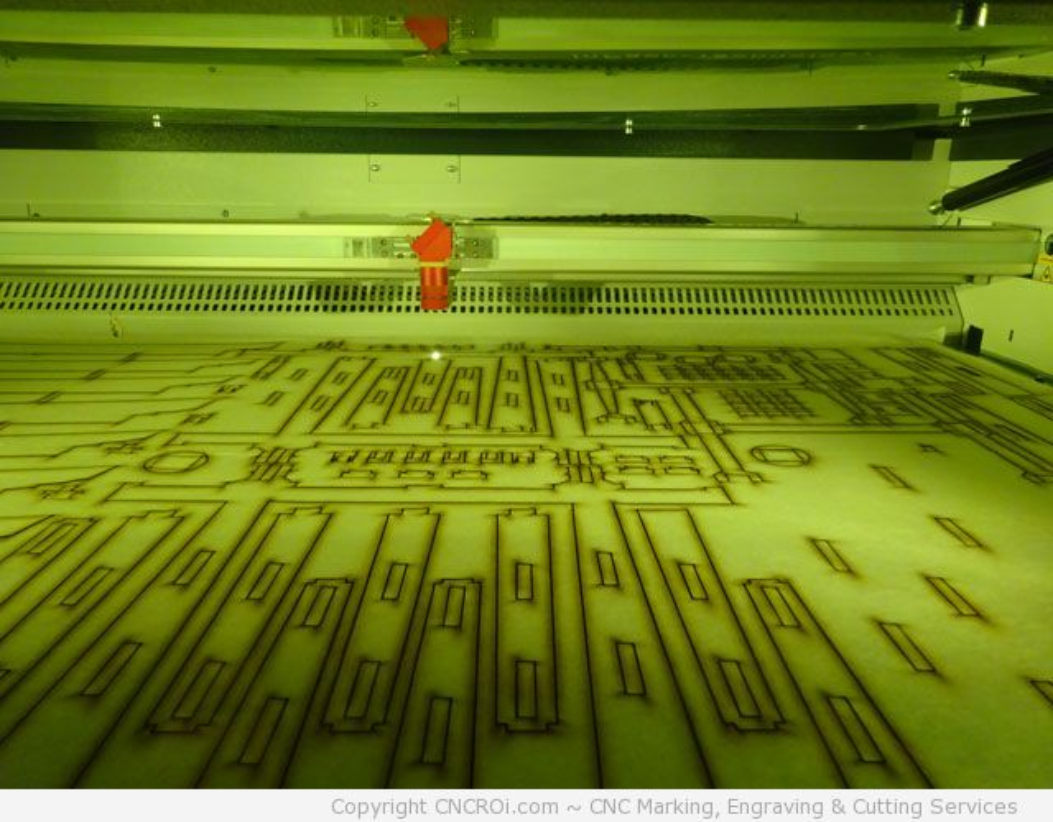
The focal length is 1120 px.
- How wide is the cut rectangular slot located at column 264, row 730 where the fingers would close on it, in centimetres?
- I'd put it at 1.3 cm.
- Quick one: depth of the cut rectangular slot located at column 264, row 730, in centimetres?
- Somewhere near 63.9 cm.
